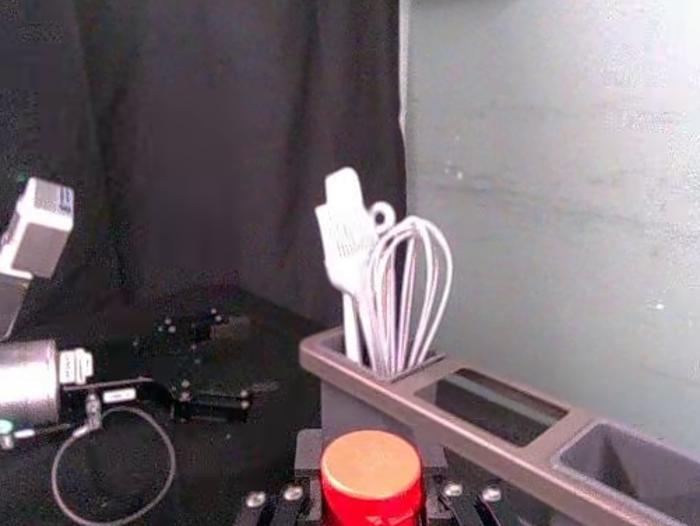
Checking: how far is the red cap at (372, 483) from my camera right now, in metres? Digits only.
0.131
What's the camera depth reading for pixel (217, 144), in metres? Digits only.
0.832
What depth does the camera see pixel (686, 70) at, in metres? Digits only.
0.642
